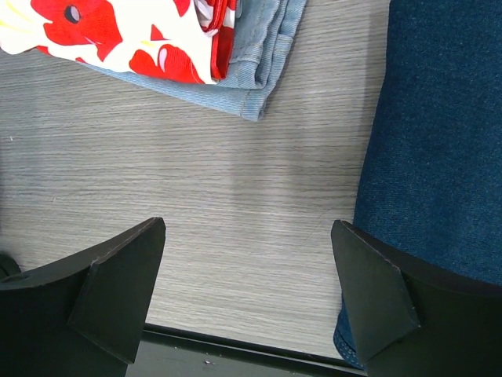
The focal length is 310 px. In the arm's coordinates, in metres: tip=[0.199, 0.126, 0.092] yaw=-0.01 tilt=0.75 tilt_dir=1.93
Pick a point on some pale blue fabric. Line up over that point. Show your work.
Pale blue fabric: at (267, 23)
Where the gripper would land: (283, 194)
Gap right in the image ≈ -0.007 m
Gap up in the image ≈ 0.108 m
Image right, in the arm's axes = (cos(yaw), sin(yaw)) = (cos(-0.01), sin(-0.01)) = (1.000, -0.010)
Image up, in the arm's axes = (-sin(yaw), cos(yaw)) = (0.010, 1.000)
Move = gap right · image right + gap up · image up = -0.007 · (1.000, -0.010) + 0.108 · (0.010, 1.000) = (-0.006, 0.108) m
New position = tip + move = (0.199, 0.126) + (-0.006, 0.108) = (0.193, 0.234) m
Distance to move = √((-0.006)² + 0.108²) = 0.108 m
Lined up already (within 0.02 m)? 0.108 ≥ 0.02, so no
